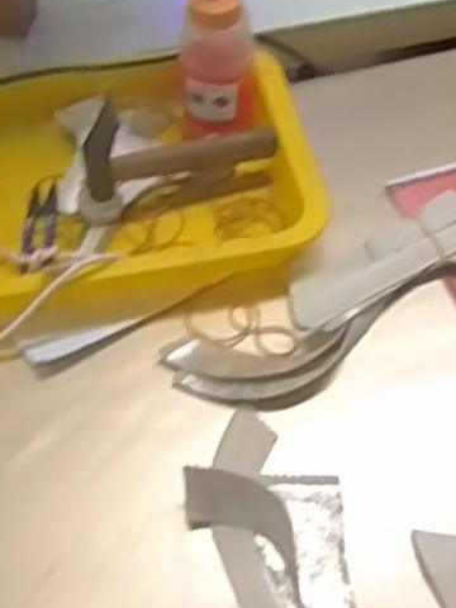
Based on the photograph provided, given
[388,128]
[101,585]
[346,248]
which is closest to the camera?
[101,585]

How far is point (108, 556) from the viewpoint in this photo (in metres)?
0.47

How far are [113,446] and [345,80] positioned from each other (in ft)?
1.12

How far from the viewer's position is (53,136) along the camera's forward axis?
62.1 cm

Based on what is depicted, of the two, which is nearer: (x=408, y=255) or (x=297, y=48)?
(x=408, y=255)

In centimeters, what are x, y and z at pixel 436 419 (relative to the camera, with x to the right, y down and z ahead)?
(12.5, 6.9, 51.0)

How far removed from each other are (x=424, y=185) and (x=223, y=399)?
0.22 meters

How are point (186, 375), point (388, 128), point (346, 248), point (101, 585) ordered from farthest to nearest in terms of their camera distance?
point (388, 128)
point (346, 248)
point (186, 375)
point (101, 585)

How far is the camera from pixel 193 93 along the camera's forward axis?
592 mm

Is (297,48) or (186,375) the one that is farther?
(297,48)

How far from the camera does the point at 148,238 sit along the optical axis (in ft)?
1.90

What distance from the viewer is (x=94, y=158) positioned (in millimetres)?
537

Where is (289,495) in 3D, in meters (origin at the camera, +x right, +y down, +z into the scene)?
(0.034, 0.106, 0.475)

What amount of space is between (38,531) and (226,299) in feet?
0.59

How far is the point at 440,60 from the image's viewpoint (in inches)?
26.96

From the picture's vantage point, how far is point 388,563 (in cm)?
45.5

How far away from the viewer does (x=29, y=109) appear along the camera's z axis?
62.2 centimetres

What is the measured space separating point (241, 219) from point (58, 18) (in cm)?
22.5

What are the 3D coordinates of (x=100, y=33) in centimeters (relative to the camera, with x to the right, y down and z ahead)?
(-9.7, -20.8, 67.2)

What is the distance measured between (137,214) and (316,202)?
125mm

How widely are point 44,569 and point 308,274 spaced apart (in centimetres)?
23.8

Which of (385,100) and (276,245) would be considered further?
(385,100)

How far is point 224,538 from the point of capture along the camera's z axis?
0.46m
